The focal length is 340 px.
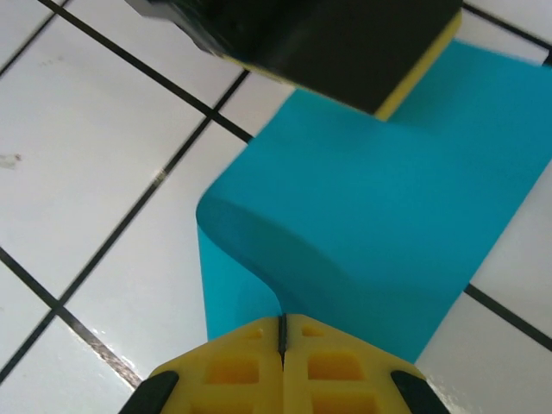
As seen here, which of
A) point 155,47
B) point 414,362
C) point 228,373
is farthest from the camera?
point 155,47

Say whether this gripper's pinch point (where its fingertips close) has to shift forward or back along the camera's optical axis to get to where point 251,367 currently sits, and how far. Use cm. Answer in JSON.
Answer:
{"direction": "back", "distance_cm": 2.3}

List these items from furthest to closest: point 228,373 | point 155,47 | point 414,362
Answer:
point 155,47
point 414,362
point 228,373

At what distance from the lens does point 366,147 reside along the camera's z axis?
0.134 m

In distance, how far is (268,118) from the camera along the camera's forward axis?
0.142 meters

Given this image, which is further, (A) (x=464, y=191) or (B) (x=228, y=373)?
(A) (x=464, y=191)

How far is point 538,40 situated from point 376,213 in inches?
3.84

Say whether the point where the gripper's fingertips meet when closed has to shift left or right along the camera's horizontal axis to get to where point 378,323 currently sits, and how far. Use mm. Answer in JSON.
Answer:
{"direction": "right", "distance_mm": 34}

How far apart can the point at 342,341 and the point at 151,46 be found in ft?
0.493

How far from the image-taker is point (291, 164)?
13.5 cm

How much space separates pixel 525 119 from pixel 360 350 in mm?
117

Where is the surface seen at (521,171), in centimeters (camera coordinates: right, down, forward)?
(9.1, -1.5, 12.5)

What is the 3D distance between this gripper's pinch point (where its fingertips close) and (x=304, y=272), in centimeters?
3.5

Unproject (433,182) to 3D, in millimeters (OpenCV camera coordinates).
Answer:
(60, -11, 128)

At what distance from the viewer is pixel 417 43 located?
0.087 meters

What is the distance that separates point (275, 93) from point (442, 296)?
0.335ft

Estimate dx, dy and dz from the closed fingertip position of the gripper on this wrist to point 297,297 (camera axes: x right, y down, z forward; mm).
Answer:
(6, -3, 30)

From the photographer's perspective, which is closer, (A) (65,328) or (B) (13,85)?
(A) (65,328)

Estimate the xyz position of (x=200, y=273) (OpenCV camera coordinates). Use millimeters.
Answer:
(-29, 24, 132)

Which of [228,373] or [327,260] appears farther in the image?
[327,260]

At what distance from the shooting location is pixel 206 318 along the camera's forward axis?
0.418 ft

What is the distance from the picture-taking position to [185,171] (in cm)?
14.1

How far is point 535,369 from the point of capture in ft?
0.372

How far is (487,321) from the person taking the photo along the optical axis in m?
0.118

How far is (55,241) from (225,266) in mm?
75

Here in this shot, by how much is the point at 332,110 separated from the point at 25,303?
0.147 m

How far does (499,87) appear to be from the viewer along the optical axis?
0.132 meters
